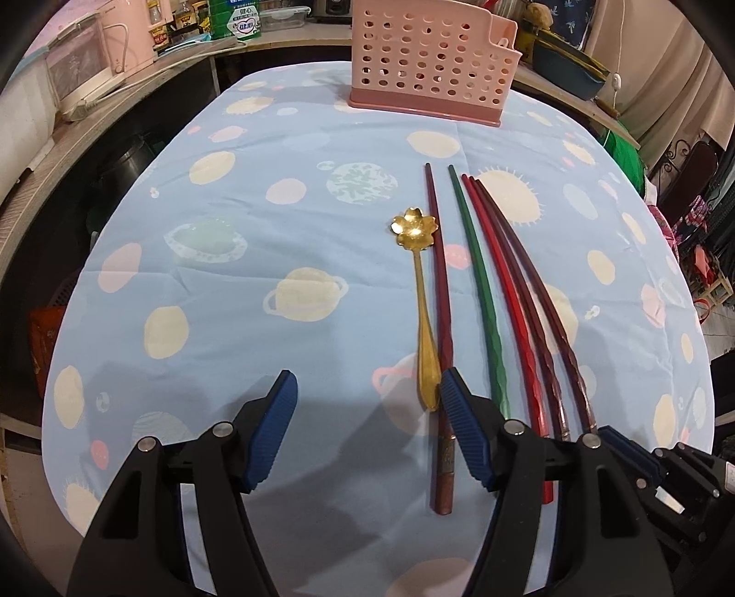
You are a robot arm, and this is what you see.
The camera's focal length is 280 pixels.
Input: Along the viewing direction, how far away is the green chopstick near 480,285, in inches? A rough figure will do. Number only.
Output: 6
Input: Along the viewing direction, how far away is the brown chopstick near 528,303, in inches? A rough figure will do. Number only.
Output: 6
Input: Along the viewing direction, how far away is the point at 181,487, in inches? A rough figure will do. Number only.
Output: 4
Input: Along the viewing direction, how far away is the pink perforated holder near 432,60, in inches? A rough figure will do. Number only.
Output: 8
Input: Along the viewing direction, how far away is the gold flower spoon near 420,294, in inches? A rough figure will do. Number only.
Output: 6
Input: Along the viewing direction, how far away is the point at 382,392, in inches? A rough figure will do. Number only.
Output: 5
